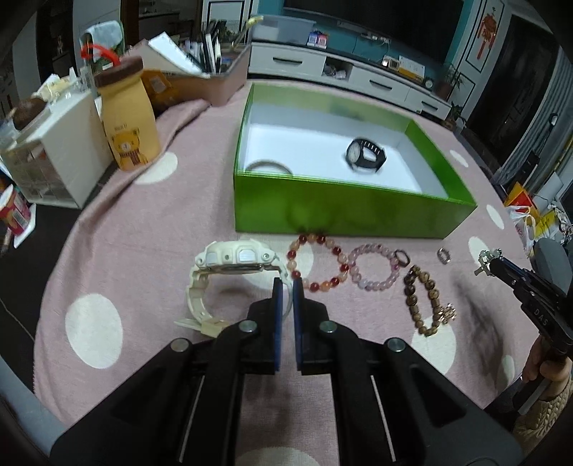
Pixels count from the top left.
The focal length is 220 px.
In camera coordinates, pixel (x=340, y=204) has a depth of 18.1 cm.
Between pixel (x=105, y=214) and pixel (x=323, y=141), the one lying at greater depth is pixel (x=323, y=141).
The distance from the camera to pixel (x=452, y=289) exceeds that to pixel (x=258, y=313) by 11.7 cm.
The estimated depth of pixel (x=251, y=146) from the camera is 28.5 cm.
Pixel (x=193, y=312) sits 13.1 cm from the camera.
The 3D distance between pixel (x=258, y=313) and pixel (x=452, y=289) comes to 25.1 cm.
